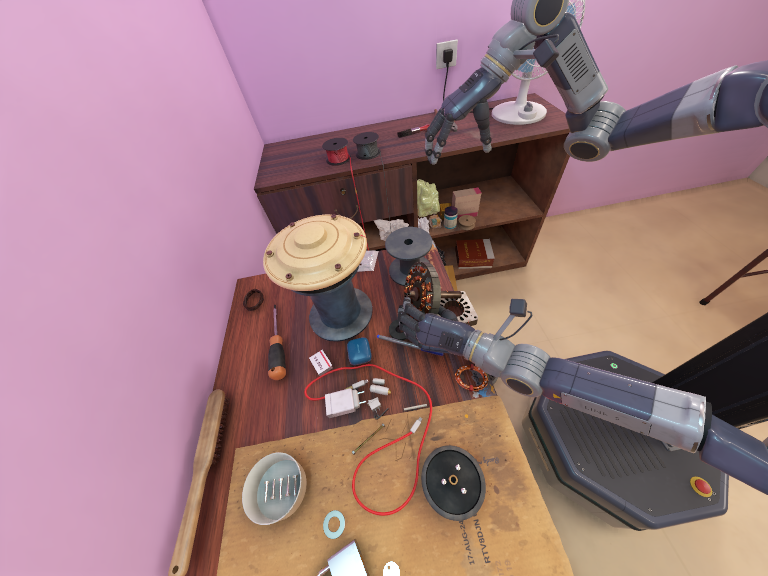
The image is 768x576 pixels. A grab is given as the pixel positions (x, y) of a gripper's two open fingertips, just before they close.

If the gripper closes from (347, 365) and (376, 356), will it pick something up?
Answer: Yes

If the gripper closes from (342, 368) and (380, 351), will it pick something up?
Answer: Yes

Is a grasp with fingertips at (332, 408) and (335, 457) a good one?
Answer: No

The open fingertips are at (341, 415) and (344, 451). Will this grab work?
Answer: No

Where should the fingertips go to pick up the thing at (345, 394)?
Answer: [[343, 387], [347, 419]]

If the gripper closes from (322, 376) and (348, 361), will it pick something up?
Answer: No

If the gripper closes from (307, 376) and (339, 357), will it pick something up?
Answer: Yes

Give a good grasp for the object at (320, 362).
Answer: [[309, 370], [334, 358]]

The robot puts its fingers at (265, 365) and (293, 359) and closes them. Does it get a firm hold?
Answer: Yes

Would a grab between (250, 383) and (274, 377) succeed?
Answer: No

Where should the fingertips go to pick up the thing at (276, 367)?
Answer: [[266, 363], [291, 355]]

